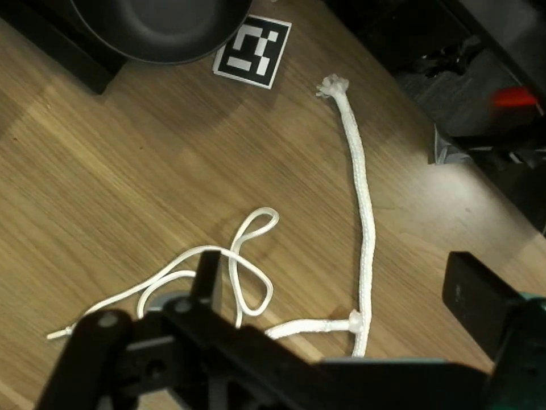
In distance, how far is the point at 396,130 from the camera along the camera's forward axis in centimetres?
47.1

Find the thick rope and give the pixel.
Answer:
(367, 240)

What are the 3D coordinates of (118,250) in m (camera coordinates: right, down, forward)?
(-0.175, 0.051, 0.462)

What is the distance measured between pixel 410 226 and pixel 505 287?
36.9cm

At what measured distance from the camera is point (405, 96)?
0.467 m

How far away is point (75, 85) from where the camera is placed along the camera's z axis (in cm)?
43.1

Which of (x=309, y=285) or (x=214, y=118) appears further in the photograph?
(x=309, y=285)

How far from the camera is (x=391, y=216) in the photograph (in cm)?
48.6

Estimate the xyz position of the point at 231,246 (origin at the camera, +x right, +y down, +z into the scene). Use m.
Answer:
(-0.048, 0.047, 0.470)

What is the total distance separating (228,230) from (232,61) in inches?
7.19

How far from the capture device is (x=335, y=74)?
0.453m

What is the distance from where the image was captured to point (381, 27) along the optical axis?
43.9 centimetres

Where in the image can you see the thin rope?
[233,255]

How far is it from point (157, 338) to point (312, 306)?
0.402 meters

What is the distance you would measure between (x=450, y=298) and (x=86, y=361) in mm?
128

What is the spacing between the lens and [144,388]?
0.369ft

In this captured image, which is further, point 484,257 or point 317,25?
point 484,257

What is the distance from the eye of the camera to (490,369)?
0.528 metres

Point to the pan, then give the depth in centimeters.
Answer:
(166, 25), 42.5 centimeters

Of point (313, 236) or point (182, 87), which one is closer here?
point (182, 87)
